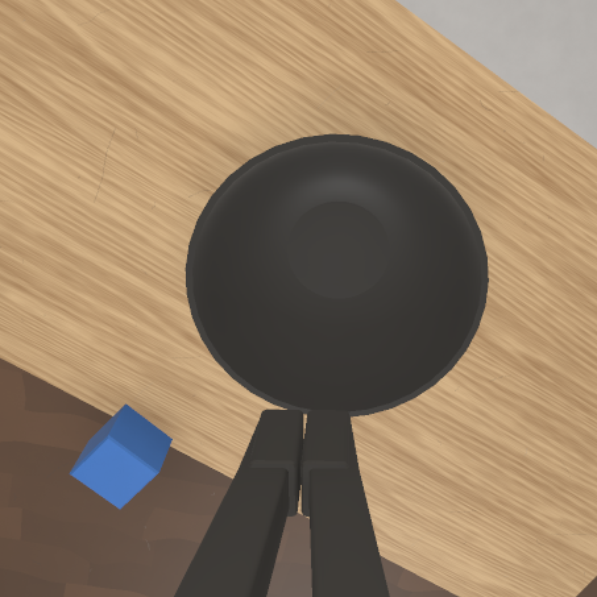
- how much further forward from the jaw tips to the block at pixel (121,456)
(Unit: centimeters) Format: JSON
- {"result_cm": 16}
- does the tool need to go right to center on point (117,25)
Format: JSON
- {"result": false}
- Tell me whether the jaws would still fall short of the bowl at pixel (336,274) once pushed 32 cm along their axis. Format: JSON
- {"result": false}
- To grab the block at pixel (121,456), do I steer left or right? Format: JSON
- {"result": "left"}
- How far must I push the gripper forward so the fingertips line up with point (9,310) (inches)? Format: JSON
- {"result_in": 8}
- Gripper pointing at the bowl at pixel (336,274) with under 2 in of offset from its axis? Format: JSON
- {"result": true}
